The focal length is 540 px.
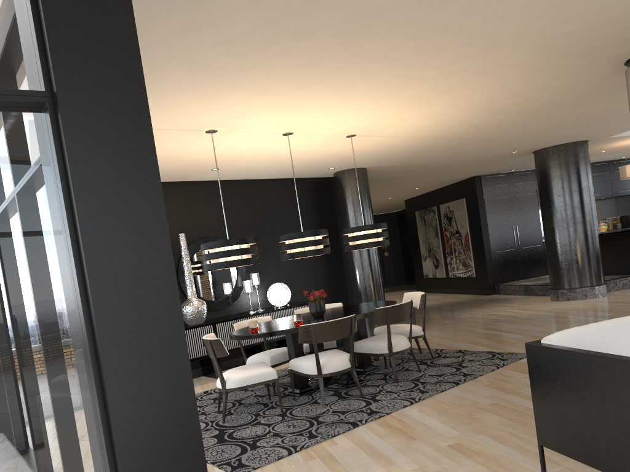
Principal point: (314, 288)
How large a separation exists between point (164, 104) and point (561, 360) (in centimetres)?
334

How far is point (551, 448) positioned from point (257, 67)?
302 centimetres

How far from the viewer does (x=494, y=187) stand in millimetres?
12378

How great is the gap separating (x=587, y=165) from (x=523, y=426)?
715 centimetres

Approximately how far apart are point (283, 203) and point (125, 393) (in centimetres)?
697

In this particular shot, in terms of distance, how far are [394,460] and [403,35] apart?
2.78m

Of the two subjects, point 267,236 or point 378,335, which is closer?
point 378,335

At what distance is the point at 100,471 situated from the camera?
189 centimetres

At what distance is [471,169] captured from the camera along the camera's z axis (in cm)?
1112

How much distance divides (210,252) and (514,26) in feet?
9.98

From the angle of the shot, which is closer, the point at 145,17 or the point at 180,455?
the point at 180,455

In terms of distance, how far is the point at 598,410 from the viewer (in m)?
2.54

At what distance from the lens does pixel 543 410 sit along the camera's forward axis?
293cm

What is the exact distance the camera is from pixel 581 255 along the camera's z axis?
946 centimetres

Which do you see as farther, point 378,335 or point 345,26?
point 378,335

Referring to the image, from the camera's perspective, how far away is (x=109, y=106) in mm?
1851

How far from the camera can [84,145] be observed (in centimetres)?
180

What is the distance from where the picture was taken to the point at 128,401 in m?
1.84

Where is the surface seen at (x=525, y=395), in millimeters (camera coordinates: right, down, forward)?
(1752, 895, 4516)

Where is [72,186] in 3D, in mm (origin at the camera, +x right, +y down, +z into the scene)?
(-792, -331, 1772)

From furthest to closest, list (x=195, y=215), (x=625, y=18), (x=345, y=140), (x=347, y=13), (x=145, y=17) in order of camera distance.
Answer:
(x=195, y=215)
(x=345, y=140)
(x=625, y=18)
(x=347, y=13)
(x=145, y=17)

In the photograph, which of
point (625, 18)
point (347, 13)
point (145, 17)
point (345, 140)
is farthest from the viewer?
point (345, 140)

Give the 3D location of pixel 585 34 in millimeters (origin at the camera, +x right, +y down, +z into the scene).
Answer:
(2016, -1890, 4049)
